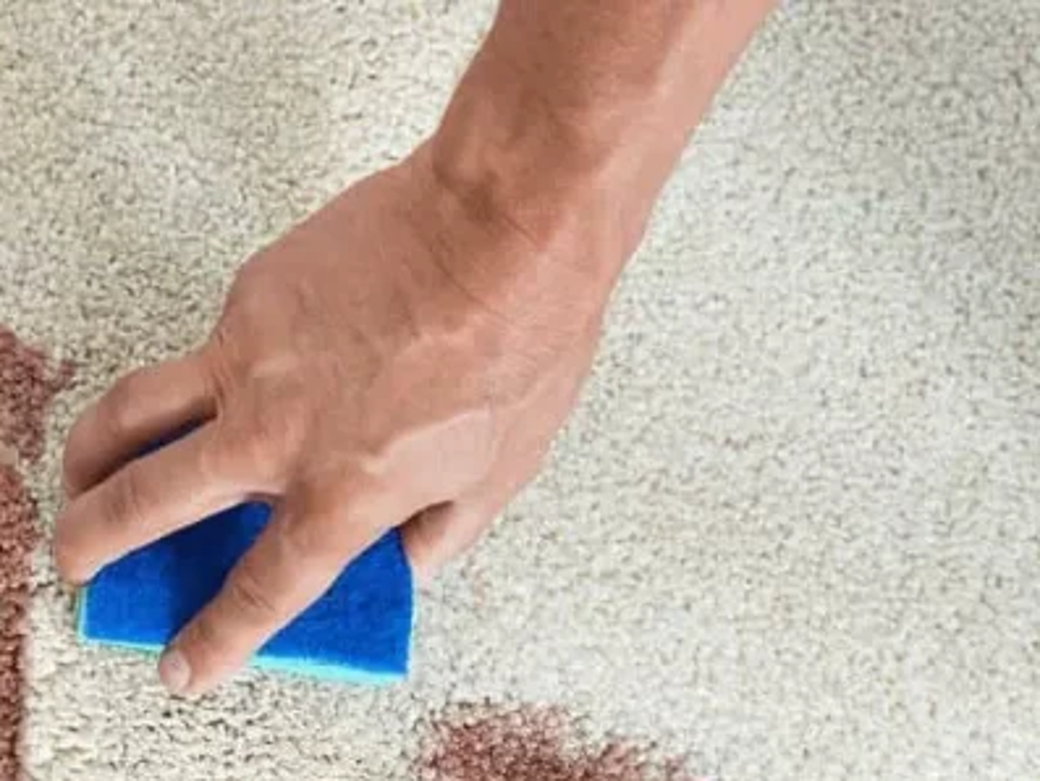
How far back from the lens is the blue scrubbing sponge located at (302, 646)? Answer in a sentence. Looking through the camera, the blue scrubbing sponge located at (302, 646) is about 86.0 cm away.
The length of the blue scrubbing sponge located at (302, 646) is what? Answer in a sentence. Measured along its longest side, the blue scrubbing sponge located at (302, 646) is about 9.5 cm.
